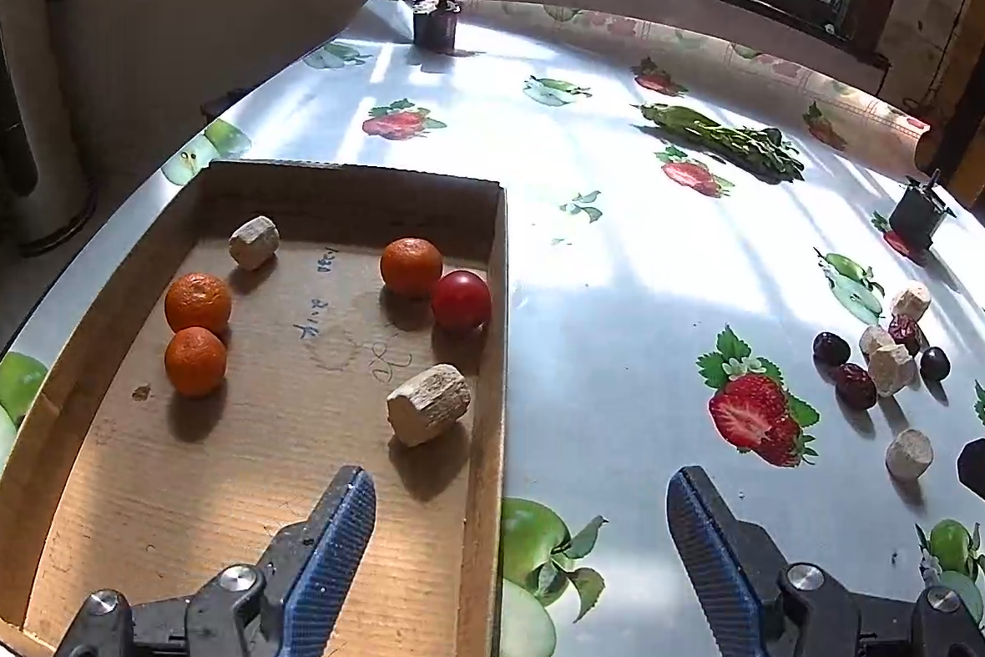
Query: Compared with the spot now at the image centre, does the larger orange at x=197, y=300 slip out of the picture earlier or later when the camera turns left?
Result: later
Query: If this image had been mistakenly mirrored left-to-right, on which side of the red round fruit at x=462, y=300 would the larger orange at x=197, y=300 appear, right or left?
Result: right
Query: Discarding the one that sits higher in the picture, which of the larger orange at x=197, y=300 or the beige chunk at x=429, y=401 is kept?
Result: the beige chunk
